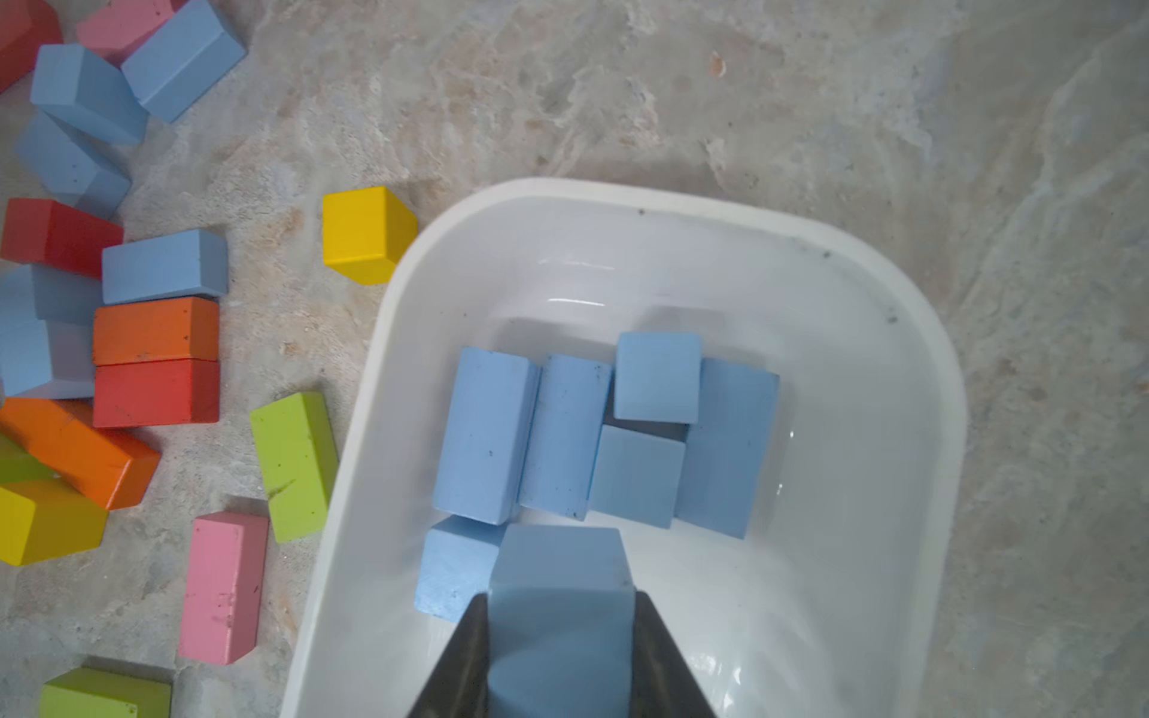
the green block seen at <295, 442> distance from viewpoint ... 191 millimetres
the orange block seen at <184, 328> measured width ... 29 millimetres
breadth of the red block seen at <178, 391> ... 30 millimetres
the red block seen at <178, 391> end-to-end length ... 63 millimetres
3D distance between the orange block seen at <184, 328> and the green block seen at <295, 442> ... 86 millimetres
